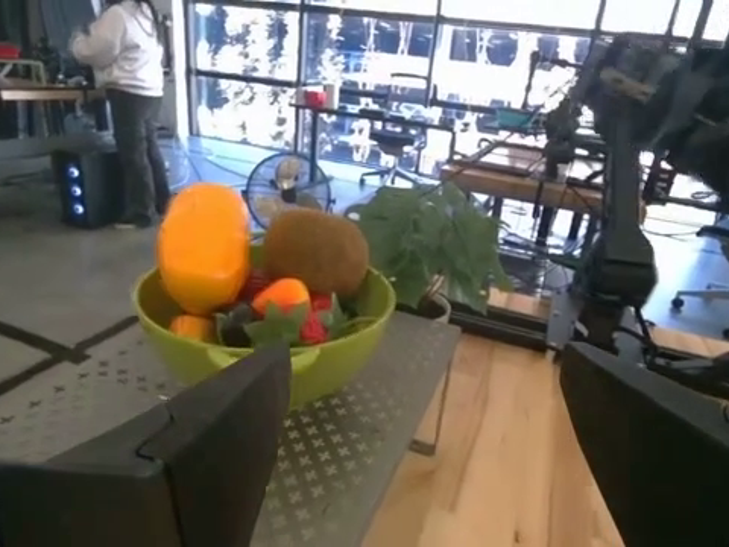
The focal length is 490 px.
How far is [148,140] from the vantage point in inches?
129.32

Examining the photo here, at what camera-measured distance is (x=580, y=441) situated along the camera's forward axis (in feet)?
0.313

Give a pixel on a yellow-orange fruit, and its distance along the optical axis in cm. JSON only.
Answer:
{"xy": [205, 248], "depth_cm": 27.3}

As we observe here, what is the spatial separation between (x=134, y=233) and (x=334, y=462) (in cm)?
345.7

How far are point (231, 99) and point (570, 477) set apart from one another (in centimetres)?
502.1

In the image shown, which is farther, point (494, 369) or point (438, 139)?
point (438, 139)

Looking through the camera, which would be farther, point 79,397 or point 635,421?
point 79,397

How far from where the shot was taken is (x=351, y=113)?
4.167 m

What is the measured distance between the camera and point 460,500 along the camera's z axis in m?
0.424

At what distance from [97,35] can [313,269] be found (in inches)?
130.73

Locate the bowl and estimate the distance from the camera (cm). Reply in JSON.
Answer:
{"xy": [266, 328], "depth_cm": 24.5}

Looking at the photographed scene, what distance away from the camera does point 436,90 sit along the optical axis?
4044 millimetres

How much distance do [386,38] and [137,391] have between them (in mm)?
4337

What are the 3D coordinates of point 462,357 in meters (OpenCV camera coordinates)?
(0.129, 0.111, 0.641)

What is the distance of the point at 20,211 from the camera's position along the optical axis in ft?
11.508

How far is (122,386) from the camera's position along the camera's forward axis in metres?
0.322

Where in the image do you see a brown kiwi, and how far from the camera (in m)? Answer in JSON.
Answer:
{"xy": [315, 249], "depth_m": 0.309}

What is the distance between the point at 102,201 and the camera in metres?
3.330

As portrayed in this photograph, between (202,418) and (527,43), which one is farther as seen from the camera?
(527,43)

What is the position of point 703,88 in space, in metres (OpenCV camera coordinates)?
(0.239, -0.130, 0.331)
